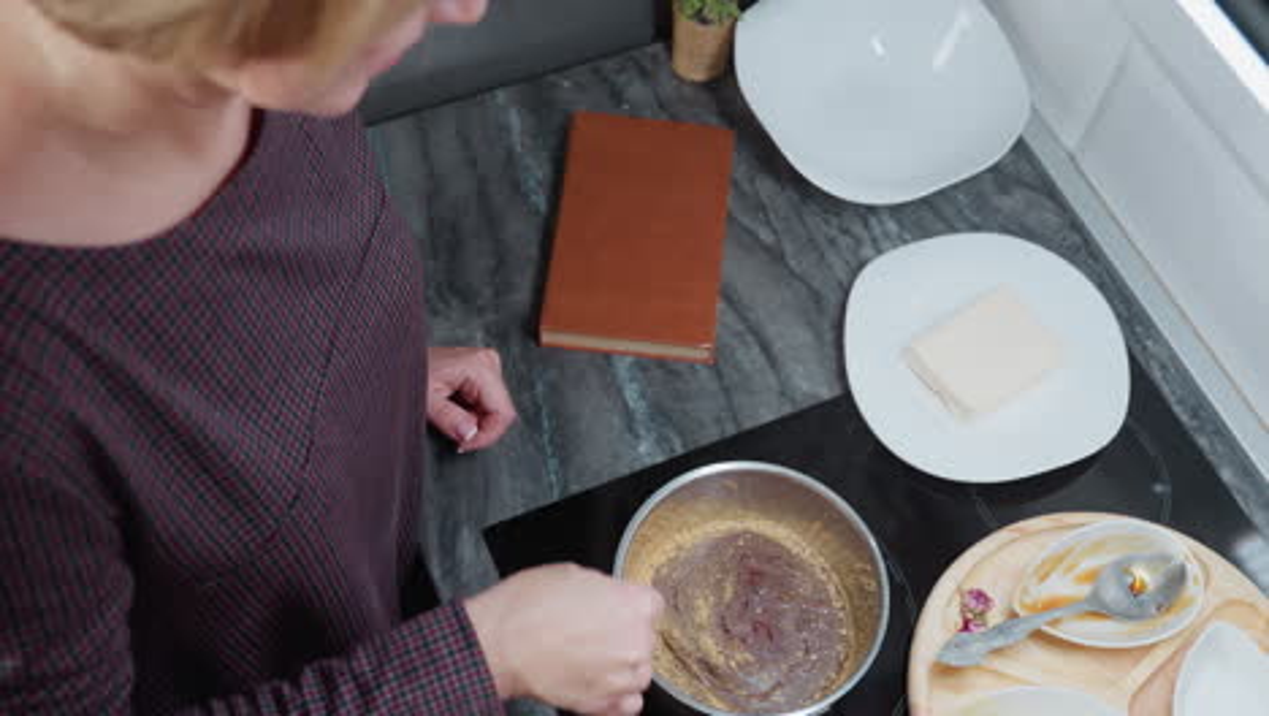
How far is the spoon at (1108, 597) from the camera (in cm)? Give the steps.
Edges: (944, 644), (1187, 578)
True span across the line of sight ~ 17.7 cm
Span in the image = sqrt((1187 - 944)**2 + (644 - 578)**2) = 252 px
Focal length ~ 1210 px
Distance = focal length * true span / span in the image = 1210 * 17.7 / 252 = 85.0 cm
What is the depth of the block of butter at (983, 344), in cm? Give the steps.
Edges: (929, 389), (1040, 316)
True span across the line of sight ~ 10.5 cm
Span in the image = sqrt((1040 - 929)**2 + (389 - 316)**2) = 133 px
Distance = focal length * true span / span in the image = 1210 * 10.5 / 133 = 95.5 cm
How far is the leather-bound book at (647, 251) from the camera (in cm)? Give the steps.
Edges: (652, 118), (625, 355)
True span across the line of sight ~ 20.2 cm
Span in the image = sqrt((652 - 625)**2 + (355 - 118)**2) = 239 px
Distance = focal length * true span / span in the image = 1210 * 20.2 / 239 = 102.3 cm
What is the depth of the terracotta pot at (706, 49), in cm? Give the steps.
Edges: (677, 8), (678, 76)
True span across the line of sight ~ 6.3 cm
Span in the image = sqrt((678 - 677)**2 + (76 - 8)**2) = 68 px
Distance = focal length * true span / span in the image = 1210 * 6.3 / 68 = 112.1 cm
